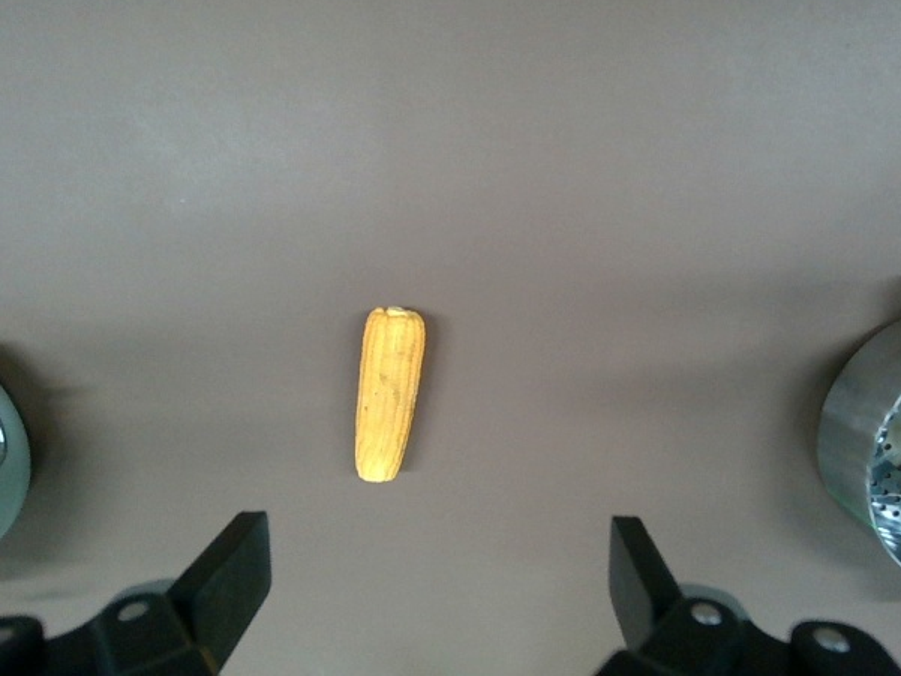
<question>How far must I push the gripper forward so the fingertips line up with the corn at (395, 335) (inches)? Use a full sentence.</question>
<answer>The along-axis distance from the fingertips to the corn at (395, 335) works out to 12.2 inches.</answer>
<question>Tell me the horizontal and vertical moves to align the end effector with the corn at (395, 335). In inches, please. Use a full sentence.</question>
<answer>The gripper is lined up with the corn at (395, 335) once it moves 2.3 inches left and 0.4 inches up.</answer>
